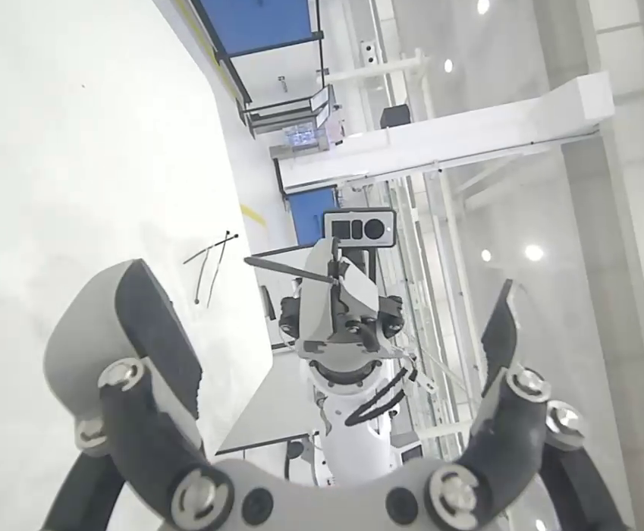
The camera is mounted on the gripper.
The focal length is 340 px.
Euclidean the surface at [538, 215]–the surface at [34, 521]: 4243 millimetres.
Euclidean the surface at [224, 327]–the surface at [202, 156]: 269 millimetres.
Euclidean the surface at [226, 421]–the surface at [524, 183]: 4093 millimetres.
